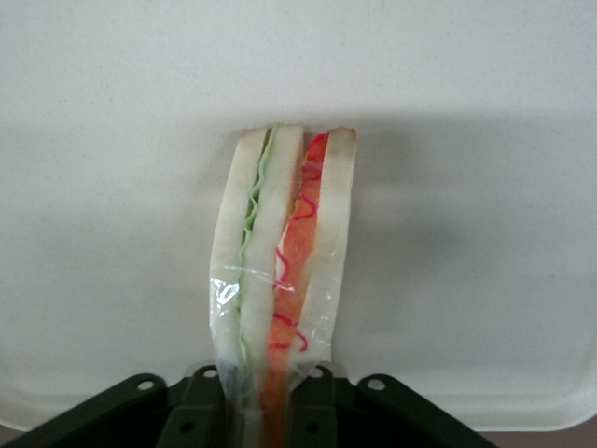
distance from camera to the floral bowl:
no floral bowl visible
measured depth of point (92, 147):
162 millimetres
